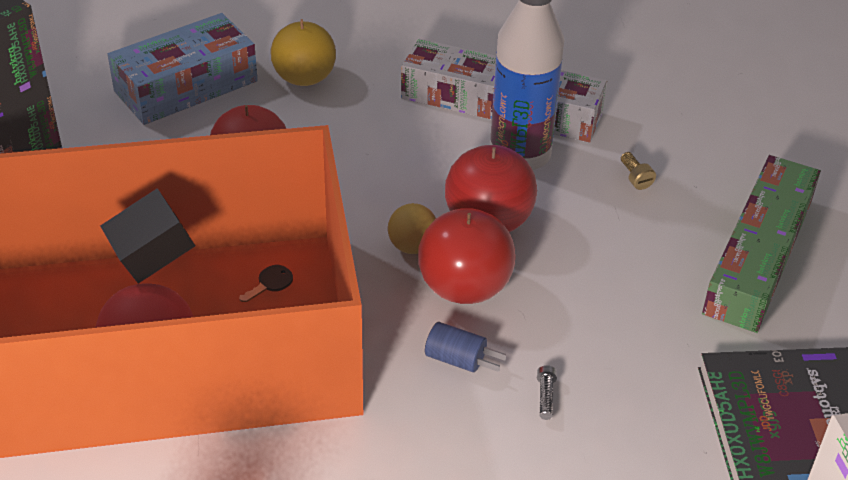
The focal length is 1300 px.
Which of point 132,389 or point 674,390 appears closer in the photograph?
point 132,389

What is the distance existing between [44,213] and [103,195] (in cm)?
5.0

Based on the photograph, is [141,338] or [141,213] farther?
[141,213]

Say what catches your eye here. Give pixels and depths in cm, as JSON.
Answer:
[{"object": "bolt", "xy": [546, 390], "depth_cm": 98.3}, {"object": "plug", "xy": [460, 348], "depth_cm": 99.6}]

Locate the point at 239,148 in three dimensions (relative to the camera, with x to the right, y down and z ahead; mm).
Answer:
(-146, -73, 1032)

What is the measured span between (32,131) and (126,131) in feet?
0.350

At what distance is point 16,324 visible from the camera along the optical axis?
1.032m

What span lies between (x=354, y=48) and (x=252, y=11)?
126 mm

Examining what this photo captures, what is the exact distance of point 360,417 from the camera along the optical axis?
976mm

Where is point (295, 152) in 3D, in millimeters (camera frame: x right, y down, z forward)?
(-103, -70, 1044)

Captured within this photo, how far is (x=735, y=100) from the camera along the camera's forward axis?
1.270 metres

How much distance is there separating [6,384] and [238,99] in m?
0.446

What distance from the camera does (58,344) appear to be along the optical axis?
0.872 meters

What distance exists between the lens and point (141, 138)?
3.963 feet

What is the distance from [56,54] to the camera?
51.19 inches

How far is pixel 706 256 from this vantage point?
3.641 feet

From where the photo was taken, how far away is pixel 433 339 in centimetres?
100.2

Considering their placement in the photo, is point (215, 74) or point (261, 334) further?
point (215, 74)
